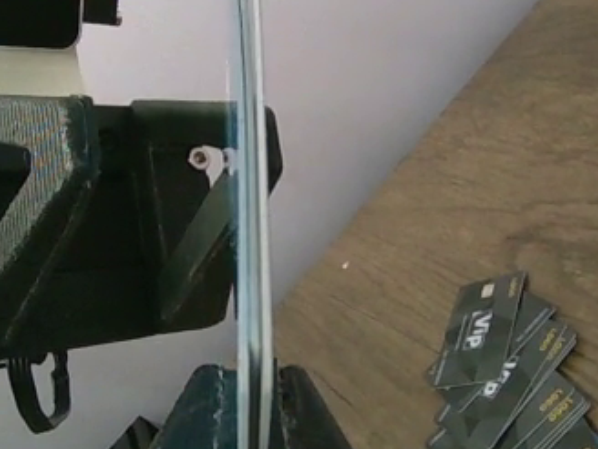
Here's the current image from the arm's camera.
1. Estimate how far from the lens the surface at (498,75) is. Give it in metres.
0.694 m
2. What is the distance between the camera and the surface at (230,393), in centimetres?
8.7 cm
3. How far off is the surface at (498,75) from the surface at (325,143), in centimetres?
18.5 cm
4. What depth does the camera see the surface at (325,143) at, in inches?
29.6 in
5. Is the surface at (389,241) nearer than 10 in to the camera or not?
No
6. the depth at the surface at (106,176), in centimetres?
20.2 cm
